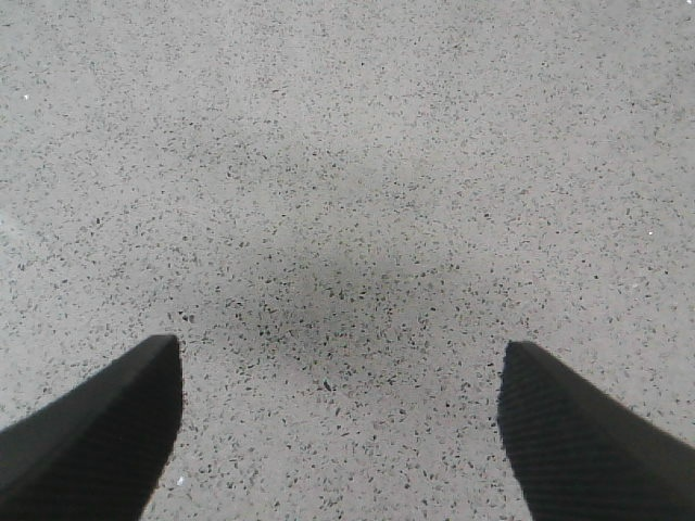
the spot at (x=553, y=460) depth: 3.8 inches
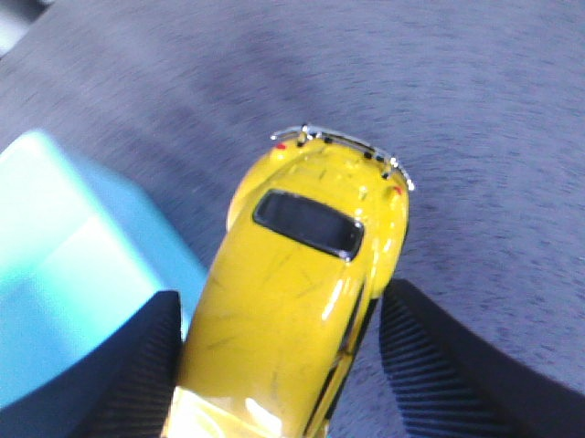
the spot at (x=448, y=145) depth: 12.2 inches
